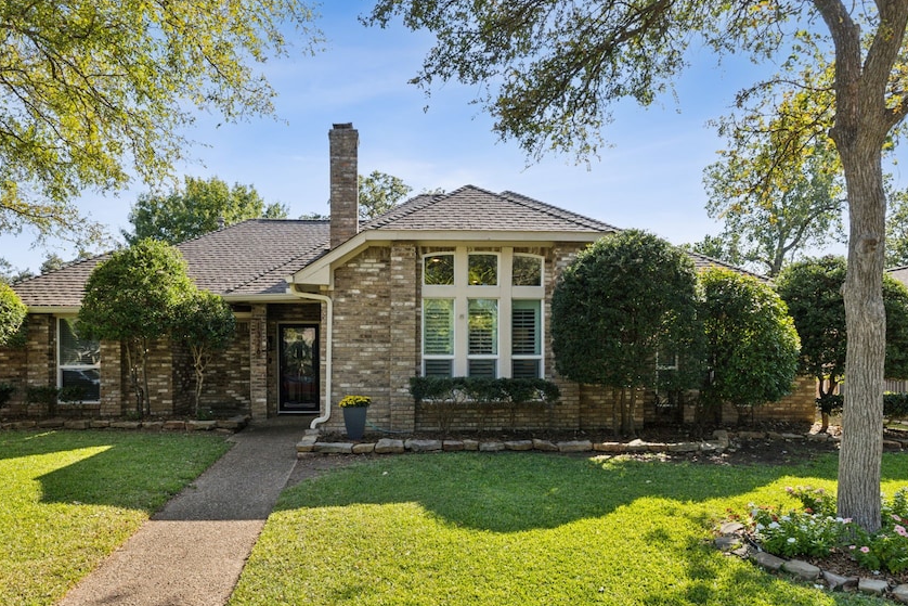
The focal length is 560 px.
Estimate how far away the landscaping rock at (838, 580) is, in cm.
424.6
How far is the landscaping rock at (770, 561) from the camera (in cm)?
463.7
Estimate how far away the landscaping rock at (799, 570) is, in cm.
443.0
